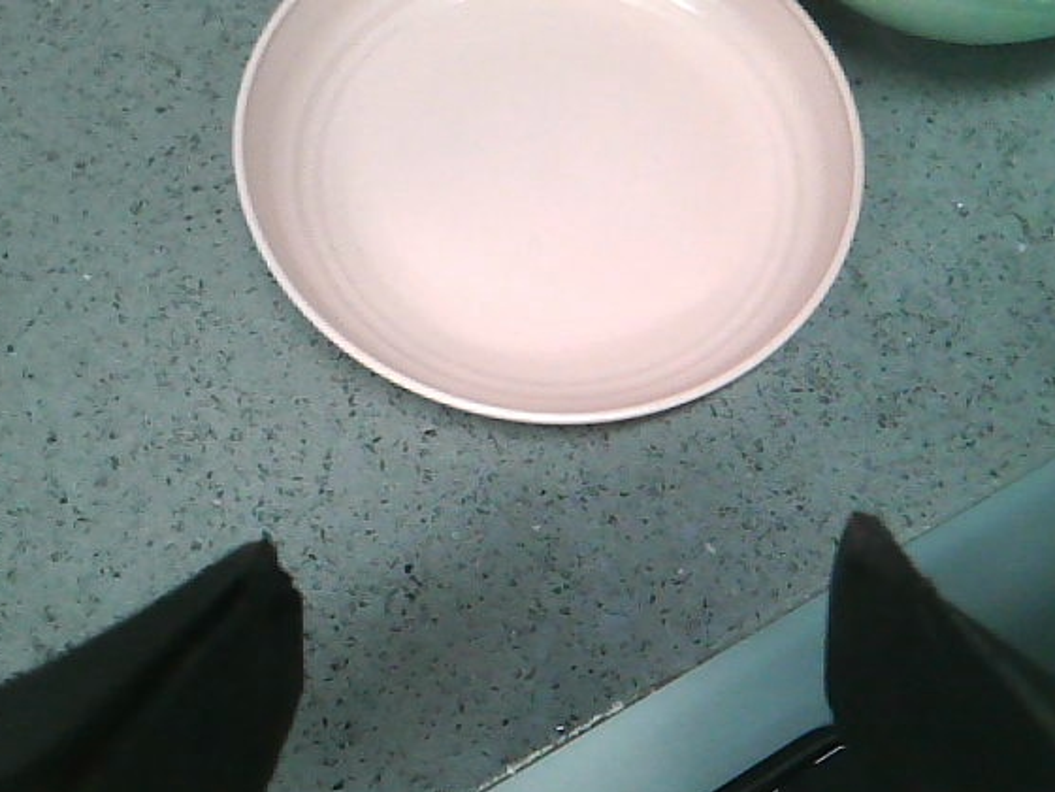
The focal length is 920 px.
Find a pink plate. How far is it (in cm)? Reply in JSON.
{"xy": [558, 212], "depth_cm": 31.2}
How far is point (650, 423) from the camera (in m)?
0.291
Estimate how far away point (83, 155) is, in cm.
30.8
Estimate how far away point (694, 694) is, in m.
0.262
